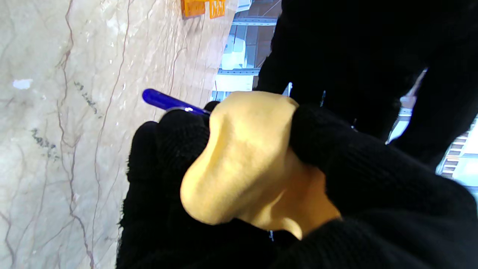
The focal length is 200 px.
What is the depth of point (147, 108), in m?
0.291
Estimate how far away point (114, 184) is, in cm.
24.7
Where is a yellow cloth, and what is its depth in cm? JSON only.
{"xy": [249, 183], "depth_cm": 7.3}
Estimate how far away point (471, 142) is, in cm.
44.5
